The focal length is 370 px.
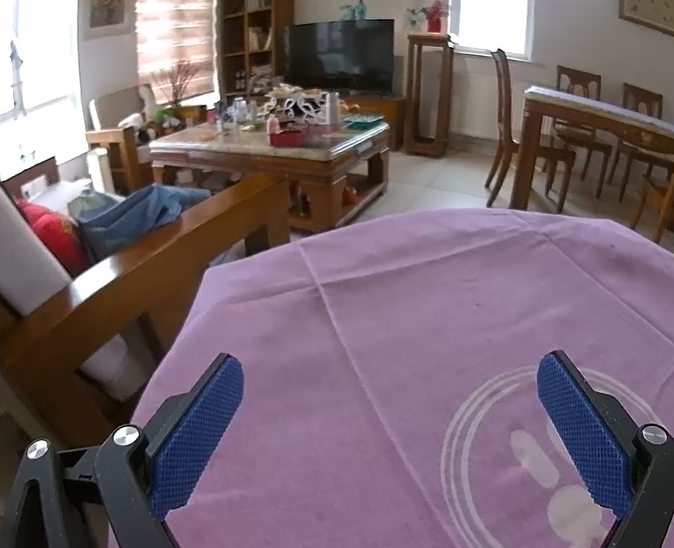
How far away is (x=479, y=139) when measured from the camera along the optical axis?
10.160 feet

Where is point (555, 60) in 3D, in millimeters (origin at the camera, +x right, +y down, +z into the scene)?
(1869, -1891, 2394)

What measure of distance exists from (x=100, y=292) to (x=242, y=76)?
4046mm

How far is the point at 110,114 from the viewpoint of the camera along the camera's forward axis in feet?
8.988

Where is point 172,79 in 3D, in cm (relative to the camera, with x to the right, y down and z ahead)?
(-185.4, -204.5, 326.4)

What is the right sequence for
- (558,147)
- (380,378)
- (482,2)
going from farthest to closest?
(482,2) → (558,147) → (380,378)

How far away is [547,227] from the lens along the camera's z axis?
0.345 metres

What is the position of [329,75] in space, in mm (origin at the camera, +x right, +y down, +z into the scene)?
(-121, -1988, 3296)

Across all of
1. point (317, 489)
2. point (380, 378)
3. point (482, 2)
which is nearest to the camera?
point (317, 489)

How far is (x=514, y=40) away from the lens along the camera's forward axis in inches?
100.72

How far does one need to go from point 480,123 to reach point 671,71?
6.584 feet

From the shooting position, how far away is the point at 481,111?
2957mm

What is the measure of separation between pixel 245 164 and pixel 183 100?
2347mm

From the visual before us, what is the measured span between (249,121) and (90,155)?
1.570 m

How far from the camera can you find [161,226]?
0.791m

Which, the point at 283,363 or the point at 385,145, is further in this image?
the point at 385,145

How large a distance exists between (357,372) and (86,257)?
809 millimetres

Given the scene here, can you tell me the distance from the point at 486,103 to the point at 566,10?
48.71 inches

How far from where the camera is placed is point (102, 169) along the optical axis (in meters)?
2.470

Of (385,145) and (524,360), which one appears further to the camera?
(385,145)

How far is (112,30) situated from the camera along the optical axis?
7.997 feet

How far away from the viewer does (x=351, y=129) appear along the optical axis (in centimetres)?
196.1

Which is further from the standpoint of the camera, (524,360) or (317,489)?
(524,360)
